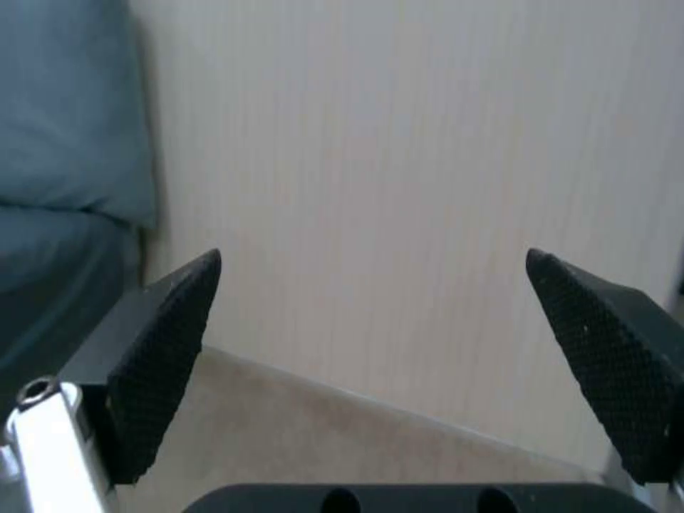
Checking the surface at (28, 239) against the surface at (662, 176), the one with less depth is the surface at (662, 176).
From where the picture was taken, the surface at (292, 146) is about 31 inches away.
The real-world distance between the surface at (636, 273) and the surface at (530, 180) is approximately 9 inches.
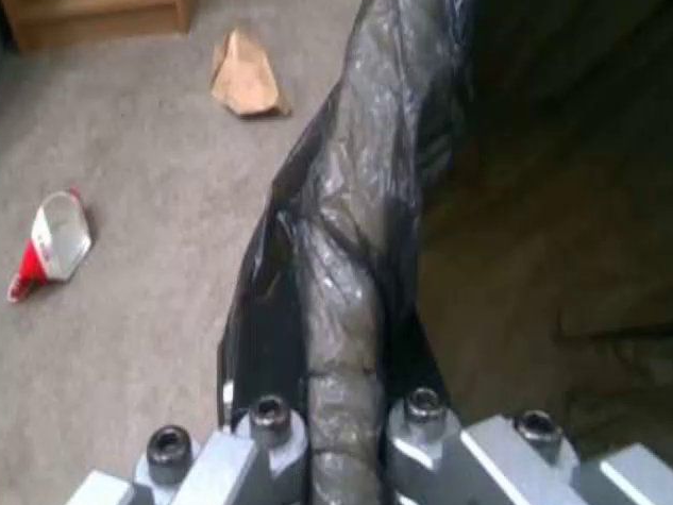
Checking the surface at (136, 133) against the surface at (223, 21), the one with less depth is the surface at (136, 133).
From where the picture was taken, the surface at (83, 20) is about 44 inches away.
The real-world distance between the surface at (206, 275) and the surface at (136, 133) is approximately 13 inches.
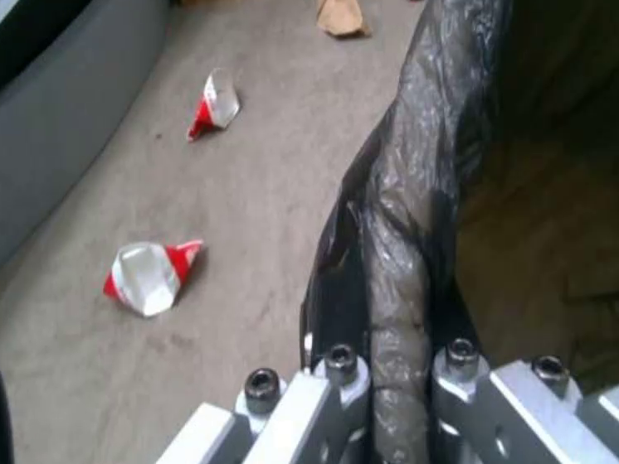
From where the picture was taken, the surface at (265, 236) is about 29 inches away.
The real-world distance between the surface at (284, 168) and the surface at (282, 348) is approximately 13 inches.
